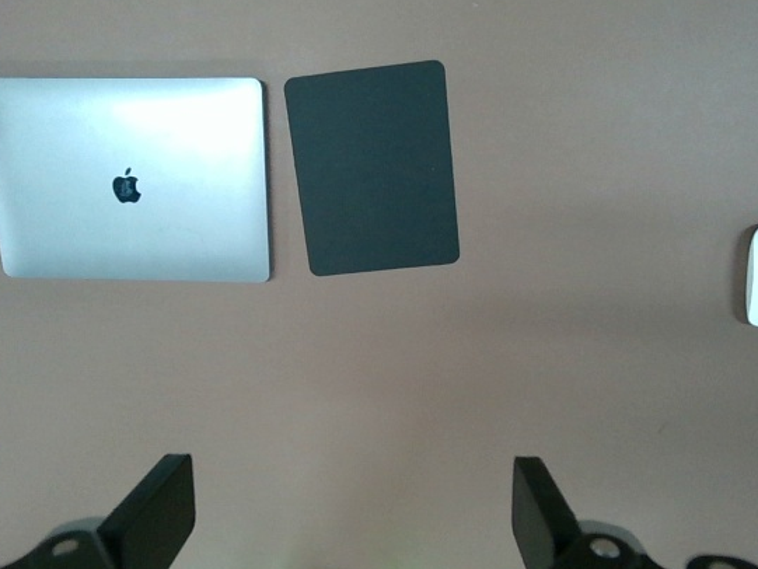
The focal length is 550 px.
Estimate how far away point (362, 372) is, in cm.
62.4
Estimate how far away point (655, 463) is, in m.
0.635
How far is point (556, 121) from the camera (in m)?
0.550
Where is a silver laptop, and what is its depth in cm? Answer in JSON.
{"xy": [122, 178], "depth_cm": 57.6}
